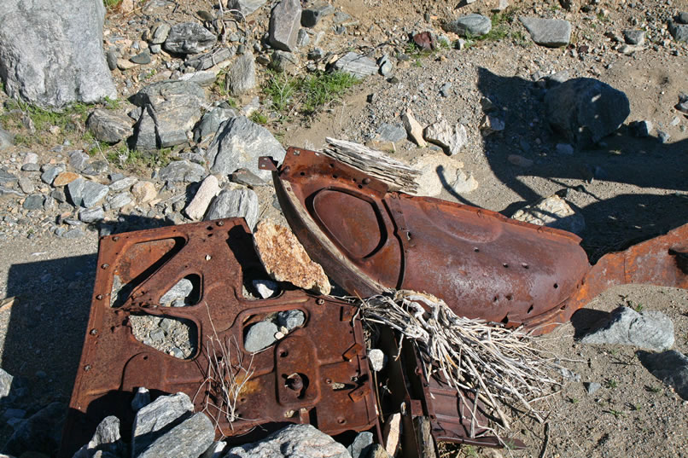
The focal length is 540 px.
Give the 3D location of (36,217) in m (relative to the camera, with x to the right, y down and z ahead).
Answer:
(-2.44, -0.09, 4.32)

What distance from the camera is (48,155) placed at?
479 cm

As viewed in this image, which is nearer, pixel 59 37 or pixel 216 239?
pixel 216 239

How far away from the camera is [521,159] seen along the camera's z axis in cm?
525

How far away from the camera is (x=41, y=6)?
16.7 ft

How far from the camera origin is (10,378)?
3.02 m

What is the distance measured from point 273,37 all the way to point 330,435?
460cm

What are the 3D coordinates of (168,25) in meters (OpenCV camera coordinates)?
(-1.91, -2.22, 5.93)

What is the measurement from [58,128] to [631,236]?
5.04m

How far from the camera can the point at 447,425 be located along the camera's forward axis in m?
2.63

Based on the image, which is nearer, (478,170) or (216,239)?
(216,239)

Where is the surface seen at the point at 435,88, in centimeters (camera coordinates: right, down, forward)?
(94, -145, 560)

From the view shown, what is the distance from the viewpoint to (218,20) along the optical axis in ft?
19.7

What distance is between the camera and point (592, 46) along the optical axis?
6387 mm

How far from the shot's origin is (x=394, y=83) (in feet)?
18.6

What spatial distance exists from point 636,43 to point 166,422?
21.7 feet

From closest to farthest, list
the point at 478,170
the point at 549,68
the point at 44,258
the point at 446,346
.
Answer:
1. the point at 446,346
2. the point at 44,258
3. the point at 478,170
4. the point at 549,68

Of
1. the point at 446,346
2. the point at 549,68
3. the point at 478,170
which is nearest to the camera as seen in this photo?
the point at 446,346

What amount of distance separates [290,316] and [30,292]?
2042 mm

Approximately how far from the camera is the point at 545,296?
3090 millimetres

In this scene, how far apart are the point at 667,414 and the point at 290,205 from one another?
230 centimetres

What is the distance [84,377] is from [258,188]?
233 cm

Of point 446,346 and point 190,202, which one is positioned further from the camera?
point 190,202
